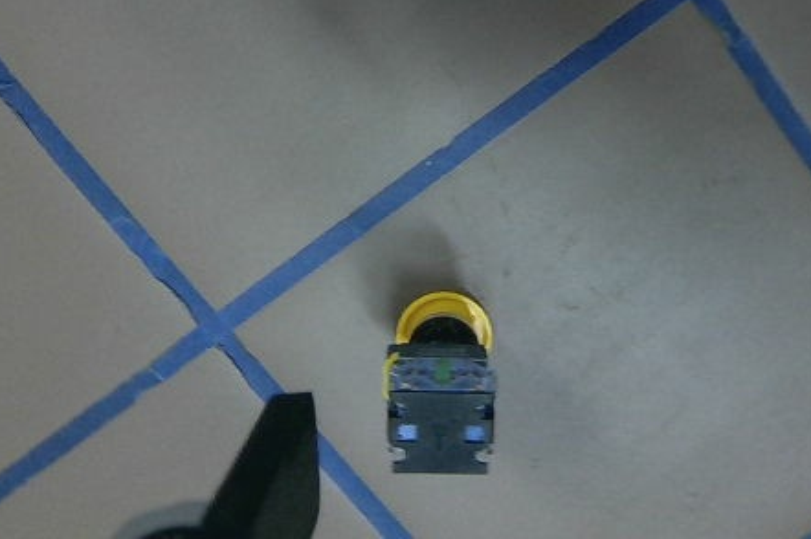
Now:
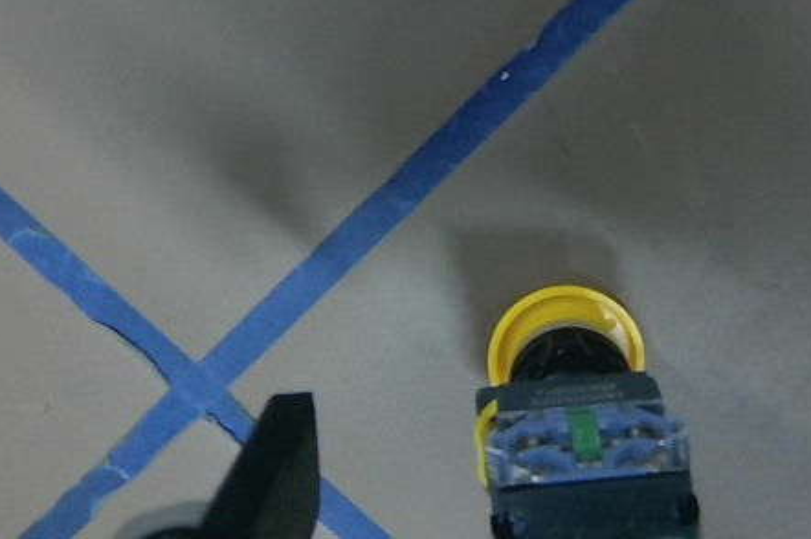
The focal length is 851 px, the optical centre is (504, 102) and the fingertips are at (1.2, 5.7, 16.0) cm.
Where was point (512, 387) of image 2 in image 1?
[409, 345]
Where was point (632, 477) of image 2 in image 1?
[462, 392]
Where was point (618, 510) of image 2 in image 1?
[453, 409]
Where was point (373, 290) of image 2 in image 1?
[331, 281]
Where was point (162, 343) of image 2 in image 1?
[196, 297]
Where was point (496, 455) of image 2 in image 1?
[393, 376]
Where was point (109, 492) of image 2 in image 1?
[149, 387]
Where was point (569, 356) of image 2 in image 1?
[443, 332]
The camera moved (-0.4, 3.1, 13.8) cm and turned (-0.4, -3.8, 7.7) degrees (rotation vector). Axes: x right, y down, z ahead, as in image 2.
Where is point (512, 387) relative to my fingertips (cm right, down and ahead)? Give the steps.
Match in image 1: (409, 345)
Lens distortion: small
Without the rotation = (409, 345) rotated by (0.4, 3.8, -7.7) degrees = (499, 344)
Shift in y = 344 − 387 = -43 px
Pixels from centre = 344 − 102 = 242 px
Depth = (focal length × move down − pixels from centre × move ahead) ÷ shift = (851 × 3.1 − 242 × 13.8) ÷ (-43) = (2638.1 − 3339.6) ÷ (-43) = -701.5 ÷ (-43) = 16.3 cm
Right of the camera = (x − centre x) × depth ÷ focal length = (512 − 504) × 16.3 ÷ 851 = 0.2 cm
Down from the camera = (y − centre y) × depth ÷ focal length = (387 − 102) × 16.3 ÷ 851 = 5.5 cm
From the fingertips = (right, down, depth) − fingertips = (0.2, 5.5, 16.3) − (1.2, 5.7, 16.0) = (-1.0, -0.2, 0.3) cm
If I closed now, would that point be between the fingertips? yes
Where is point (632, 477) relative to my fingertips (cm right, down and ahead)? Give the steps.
Match in image 1: (462, 392)
Lens distortion: small
Without the rotation = (462, 392) rotated by (0.4, 3.8, -7.7) degrees = (557, 385)
Shift in y = 385 − 477 = -92 px
Pixels from centre = 385 − 102 = 283 px
Depth = (focal length × move down − pixels from centre × move ahead) ÷ shift = (851 × 3.1 − 283 × 13.8) ÷ (-92) = (2638.1 − 3905.4) ÷ (-92) = -1267.3 ÷ (-92) = 13.8 cm
Right of the camera = (x − centre x) × depth ÷ focal length = (632 − 504) × 13.8 ÷ 851 = 2.1 cm
Down from the camera = (y − centre y) × depth ÷ focal length = (477 − 102) × 13.8 ÷ 851 = 6.1 cm
From the fingertips = (right, down, depth) − fingertips = (2.1, 6.1, 13.8) − (1.2, 5.7, 16.0) = (0.9, 0.4, -2.2) cm
If I closed now, would that point be between the fingertips? yes
